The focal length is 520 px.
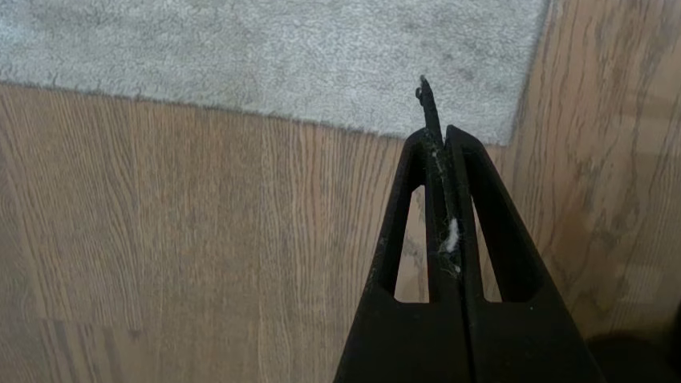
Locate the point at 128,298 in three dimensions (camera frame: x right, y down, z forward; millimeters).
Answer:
(-238, 121, 620)

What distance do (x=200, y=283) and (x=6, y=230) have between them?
218mm

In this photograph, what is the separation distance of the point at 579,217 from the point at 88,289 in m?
0.545

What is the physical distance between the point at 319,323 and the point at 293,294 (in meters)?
0.048

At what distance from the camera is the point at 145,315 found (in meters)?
0.628

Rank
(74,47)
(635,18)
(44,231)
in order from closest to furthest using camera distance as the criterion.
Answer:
(635,18), (74,47), (44,231)

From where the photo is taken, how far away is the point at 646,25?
0.408 metres

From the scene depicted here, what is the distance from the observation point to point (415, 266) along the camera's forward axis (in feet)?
1.769

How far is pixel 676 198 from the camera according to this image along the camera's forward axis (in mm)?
473

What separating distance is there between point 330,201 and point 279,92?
0.404ft

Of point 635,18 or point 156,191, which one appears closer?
point 635,18

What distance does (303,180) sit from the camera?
517 millimetres

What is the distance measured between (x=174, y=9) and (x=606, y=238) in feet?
1.517

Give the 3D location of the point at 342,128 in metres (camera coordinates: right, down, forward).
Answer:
(0.003, -0.057, 0.466)

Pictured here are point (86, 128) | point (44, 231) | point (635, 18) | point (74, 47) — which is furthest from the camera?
point (44, 231)

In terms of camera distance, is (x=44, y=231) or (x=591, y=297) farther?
(x=44, y=231)

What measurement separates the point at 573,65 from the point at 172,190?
404 mm

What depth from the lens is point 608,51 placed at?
0.422 m

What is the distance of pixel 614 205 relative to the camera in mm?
485

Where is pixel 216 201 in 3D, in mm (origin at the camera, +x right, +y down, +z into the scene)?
(-124, 10, 541)

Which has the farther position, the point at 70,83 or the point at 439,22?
the point at 70,83

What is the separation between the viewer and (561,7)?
16.27 inches

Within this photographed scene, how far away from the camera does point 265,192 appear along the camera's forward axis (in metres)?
0.529
